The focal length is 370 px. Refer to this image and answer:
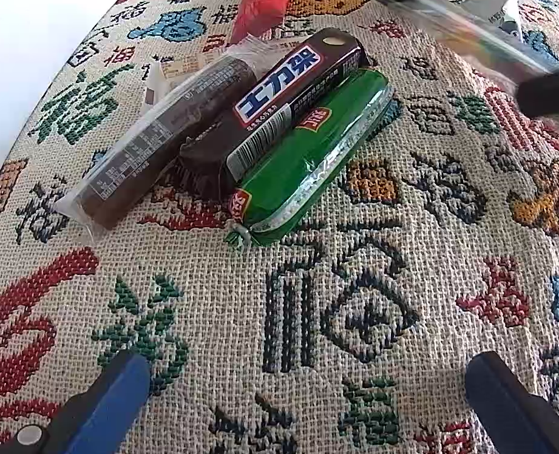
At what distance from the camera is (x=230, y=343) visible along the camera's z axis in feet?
0.378

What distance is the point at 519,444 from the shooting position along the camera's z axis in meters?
0.063

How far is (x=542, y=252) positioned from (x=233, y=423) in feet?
0.429

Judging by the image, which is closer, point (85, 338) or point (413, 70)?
point (85, 338)

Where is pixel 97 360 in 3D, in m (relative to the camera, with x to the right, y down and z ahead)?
(-0.064, 0.045, 0.113)

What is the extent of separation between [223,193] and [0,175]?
142 mm

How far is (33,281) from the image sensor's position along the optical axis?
13.1 cm

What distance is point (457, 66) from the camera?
19.0 cm

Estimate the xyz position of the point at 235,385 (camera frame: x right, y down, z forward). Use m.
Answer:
(-0.014, 0.049, 0.108)

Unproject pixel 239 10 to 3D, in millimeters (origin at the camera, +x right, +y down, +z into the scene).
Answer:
(-26, -131, 199)

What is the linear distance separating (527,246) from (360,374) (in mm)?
84

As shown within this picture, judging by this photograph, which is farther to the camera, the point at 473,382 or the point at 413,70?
the point at 413,70

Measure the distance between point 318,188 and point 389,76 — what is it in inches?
3.88

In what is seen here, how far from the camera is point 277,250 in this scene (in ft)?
0.436

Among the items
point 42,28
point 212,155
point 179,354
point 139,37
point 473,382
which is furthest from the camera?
point 139,37

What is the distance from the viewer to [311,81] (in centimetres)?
14.5

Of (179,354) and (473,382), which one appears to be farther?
(179,354)

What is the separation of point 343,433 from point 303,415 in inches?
0.52

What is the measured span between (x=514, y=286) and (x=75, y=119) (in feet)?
0.752

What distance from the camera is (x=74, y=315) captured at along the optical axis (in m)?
0.123

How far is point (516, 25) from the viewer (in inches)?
7.76

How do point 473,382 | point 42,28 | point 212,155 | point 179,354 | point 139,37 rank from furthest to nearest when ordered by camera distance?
point 139,37 → point 42,28 → point 212,155 → point 179,354 → point 473,382

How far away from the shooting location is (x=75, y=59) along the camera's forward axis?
226 millimetres
